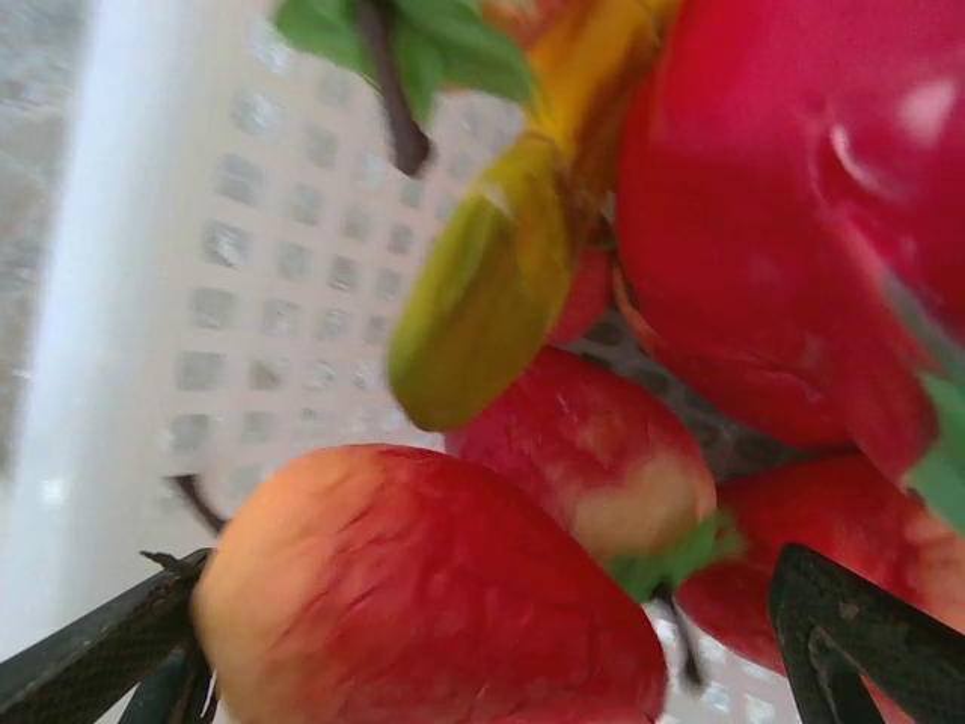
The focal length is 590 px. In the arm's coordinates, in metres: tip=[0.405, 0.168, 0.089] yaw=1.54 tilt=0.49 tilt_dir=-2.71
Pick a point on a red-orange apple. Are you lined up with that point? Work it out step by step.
Red-orange apple: at (439, 590)
Spot straight below the gripper: (500, 578)
Offset right in the picture ≈ -0.002 m
Offset up in the picture ≈ 0.007 m (as if seen from straight overhead; perspective puts the point's pixel below the landing spot)
Picture right, in the arm's axes = (cos(yaw), sin(yaw)) = (cos(1.54), sin(1.54)) = (0.031, 1.000)
Picture up, in the arm's axes = (-sin(yaw), cos(yaw)) = (-1.000, 0.031)
Move = offset right × picture right + offset up × picture up = -0.002 × (0.031, 1.000) + 0.007 × (-1.000, 0.031) = (-0.007, -0.002) m
Target = tip + move = (0.405, 0.168) + (-0.007, -0.002) = (0.398, 0.166) m
Length of the move = √((-0.007)² + (-0.002)²) = 0.007 m
Lined up (within 0.02 m)? 0.007 < 0.02, so yes
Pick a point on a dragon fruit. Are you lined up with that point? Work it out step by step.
Dragon fruit: at (784, 198)
Spot straight below the gripper: (500, 578)
Offset right in the picture ≈ 0.034 m
Offset up in the picture ≈ 0.050 m
Picture right, in the arm's axes = (cos(yaw), sin(yaw)) = (cos(1.54), sin(1.54)) = (0.031, 1.000)
Picture up, in the arm's axes = (-sin(yaw), cos(yaw)) = (-1.000, 0.031)
Move = offset right × picture right + offset up × picture up = 0.034 × (0.031, 1.000) + 0.050 × (-1.000, 0.031) = (-0.049, 0.036) m
Target = tip + move = (0.405, 0.168) + (-0.049, 0.036) = (0.356, 0.204) m
Length of the move = √((-0.049)² + 0.036²) = 0.061 m
Lined up (within 0.02 m)? 0.061 ≥ 0.02, so no
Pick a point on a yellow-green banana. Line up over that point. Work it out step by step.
Yellow-green banana: at (483, 302)
Spot straight below the gripper: (500, 578)
Offset right in the picture ≈ 0.001 m
Offset up in the picture ≈ 0.043 m
Picture right, in the arm's axes = (cos(yaw), sin(yaw)) = (cos(1.54), sin(1.54)) = (0.031, 1.000)
Picture up, in the arm's axes = (-sin(yaw), cos(yaw)) = (-1.000, 0.031)
Move = offset right × picture right + offset up × picture up = 0.001 × (0.031, 1.000) + 0.043 × (-1.000, 0.031) = (-0.043, 0.002) m
Target = tip + move = (0.405, 0.168) + (-0.043, 0.002) = (0.362, 0.170) m
Length of the move = √((-0.043)² + 0.002²) = 0.043 m
Already lined up (within 0.02 m)? 0.043 ≥ 0.02, so no
